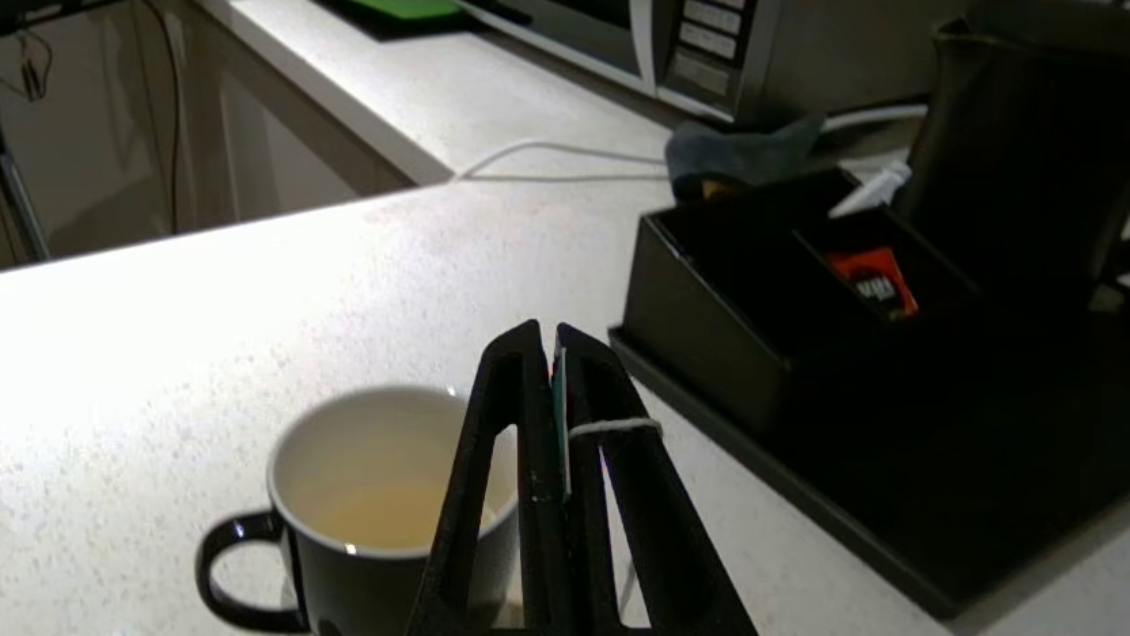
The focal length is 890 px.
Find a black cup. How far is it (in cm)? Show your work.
Position in the image: (359, 468)
Opposite edges: (287, 634), (368, 390)
Span in pixels = √((368 − 287)² + (634 − 390)²) = 257 px
Physical span ≈ 9.5 cm
Depth = focal length × physical span / span in pixels = 890 × 9.5 / 257 = 32.9 cm
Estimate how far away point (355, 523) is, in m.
0.335
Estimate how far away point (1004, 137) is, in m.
0.469
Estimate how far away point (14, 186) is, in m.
1.288
